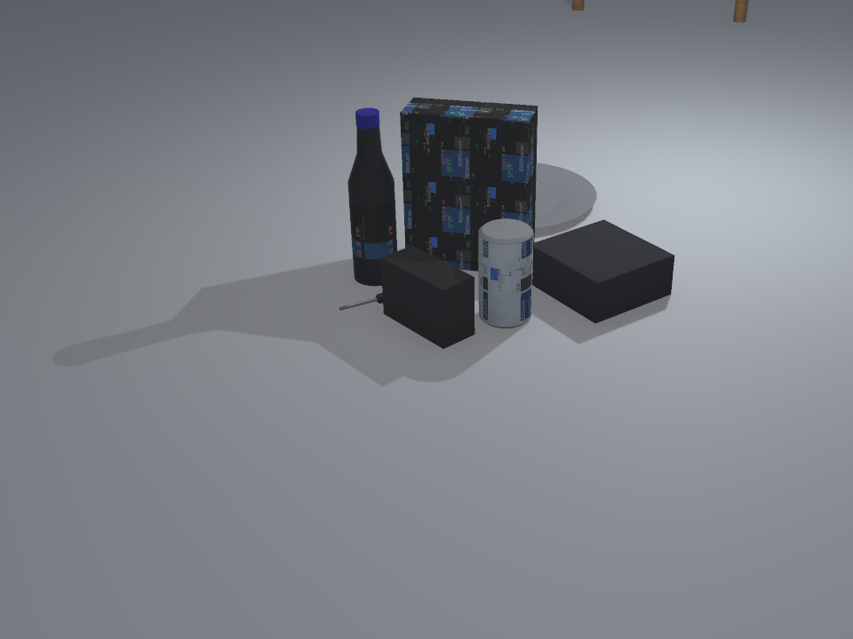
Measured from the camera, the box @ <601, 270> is 1.38 m away.
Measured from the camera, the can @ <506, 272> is 1.33 m away.
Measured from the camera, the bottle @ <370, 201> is 1.42 m away.
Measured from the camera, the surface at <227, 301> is 1.45 m away.
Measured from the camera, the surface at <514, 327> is 1.37 m away.
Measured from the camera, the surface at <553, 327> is 1.37 m away.
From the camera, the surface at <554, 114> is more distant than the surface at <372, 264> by 0.57 m.
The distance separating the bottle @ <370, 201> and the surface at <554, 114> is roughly 0.73 m.
